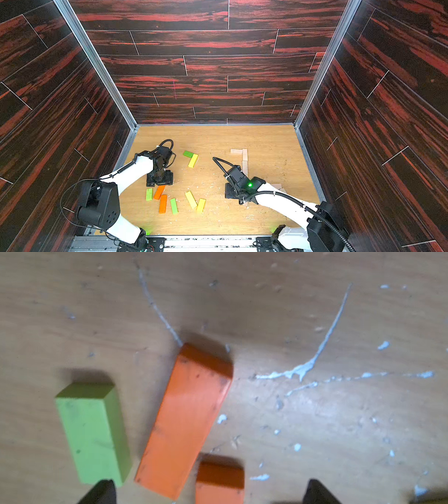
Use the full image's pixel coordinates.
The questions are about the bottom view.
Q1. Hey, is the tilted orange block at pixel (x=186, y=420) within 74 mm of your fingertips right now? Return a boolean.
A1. True

